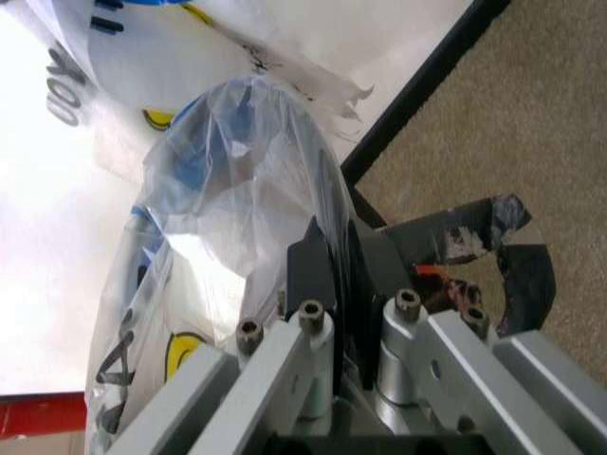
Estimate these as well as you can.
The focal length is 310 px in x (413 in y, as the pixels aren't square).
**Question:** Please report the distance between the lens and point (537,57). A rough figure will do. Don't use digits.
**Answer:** Forty-one centimetres.

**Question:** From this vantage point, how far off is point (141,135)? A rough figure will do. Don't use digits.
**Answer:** Thirty-five centimetres.

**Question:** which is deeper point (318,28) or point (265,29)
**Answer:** Point (318,28).

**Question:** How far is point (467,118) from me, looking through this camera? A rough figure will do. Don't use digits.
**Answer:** Forty-six centimetres.

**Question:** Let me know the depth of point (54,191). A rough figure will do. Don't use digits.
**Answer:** Forty-two centimetres.

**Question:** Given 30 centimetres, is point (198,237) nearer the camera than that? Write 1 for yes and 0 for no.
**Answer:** 1

